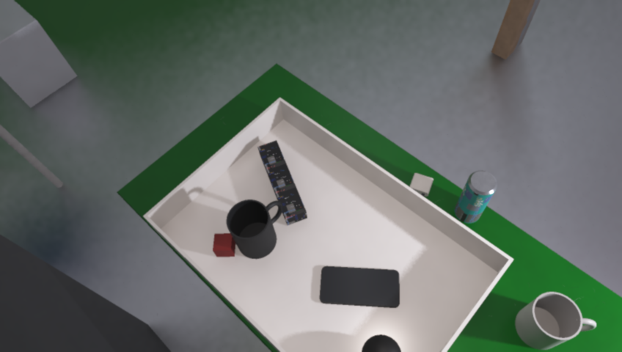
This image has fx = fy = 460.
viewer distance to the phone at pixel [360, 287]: 35.4 inches
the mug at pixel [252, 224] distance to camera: 38.8 inches
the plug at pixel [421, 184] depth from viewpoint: 39.2 inches
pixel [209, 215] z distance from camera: 39.7 inches
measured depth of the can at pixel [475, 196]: 33.9 inches
